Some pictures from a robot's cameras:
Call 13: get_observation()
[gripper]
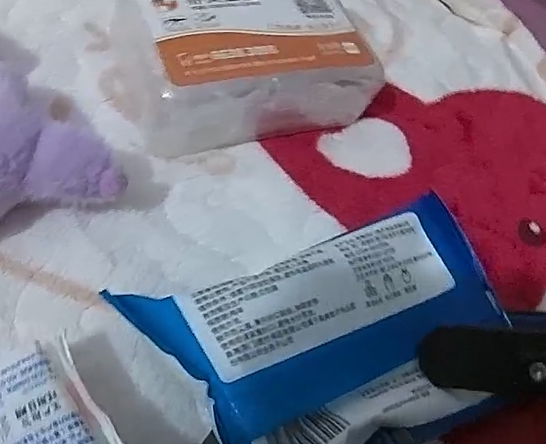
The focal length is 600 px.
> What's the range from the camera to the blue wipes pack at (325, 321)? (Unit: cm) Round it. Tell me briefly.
About 15 centimetres from the camera.
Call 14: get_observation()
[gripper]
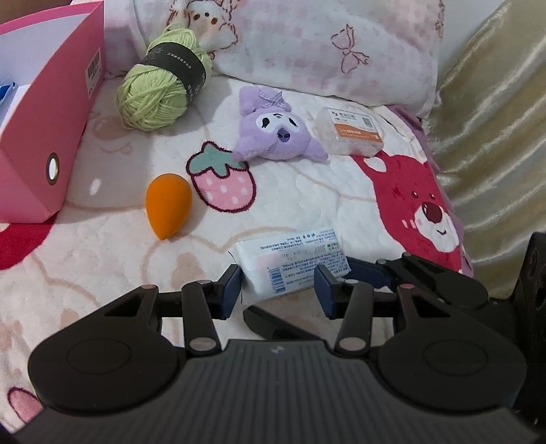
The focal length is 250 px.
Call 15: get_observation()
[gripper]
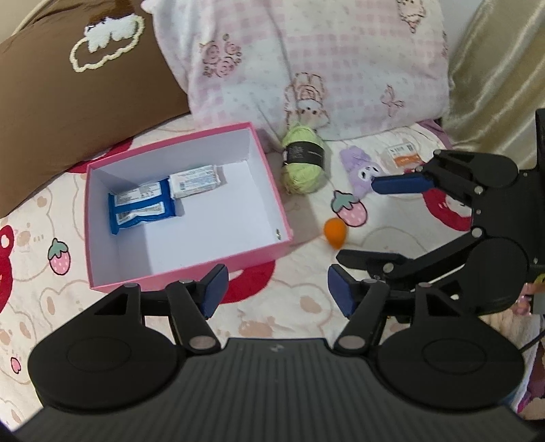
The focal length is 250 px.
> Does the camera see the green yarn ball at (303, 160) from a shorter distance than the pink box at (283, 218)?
No
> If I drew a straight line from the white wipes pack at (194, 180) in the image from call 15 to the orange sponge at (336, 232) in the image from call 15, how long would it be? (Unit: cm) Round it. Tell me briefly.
That's roughly 26 centimetres.
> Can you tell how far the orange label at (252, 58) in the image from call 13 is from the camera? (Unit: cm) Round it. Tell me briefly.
Its depth is about 20 centimetres.
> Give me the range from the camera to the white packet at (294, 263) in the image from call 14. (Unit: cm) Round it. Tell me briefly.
Looks like 16 centimetres.
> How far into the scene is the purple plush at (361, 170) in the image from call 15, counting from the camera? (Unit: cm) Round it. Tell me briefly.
Roughly 47 centimetres from the viewpoint.
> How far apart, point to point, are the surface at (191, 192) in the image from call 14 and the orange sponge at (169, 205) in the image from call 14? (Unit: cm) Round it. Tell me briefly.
The distance is about 3 centimetres.
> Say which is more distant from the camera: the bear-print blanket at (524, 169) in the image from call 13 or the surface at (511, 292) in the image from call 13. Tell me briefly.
The bear-print blanket at (524, 169) in the image from call 13 is deeper.
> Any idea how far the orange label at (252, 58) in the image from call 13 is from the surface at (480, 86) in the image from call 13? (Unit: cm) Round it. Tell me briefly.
Somewhere around 13 centimetres.
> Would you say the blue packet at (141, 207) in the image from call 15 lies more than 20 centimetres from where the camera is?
Yes
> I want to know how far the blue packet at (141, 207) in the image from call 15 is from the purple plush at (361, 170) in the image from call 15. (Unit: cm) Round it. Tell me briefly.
Approximately 41 centimetres.
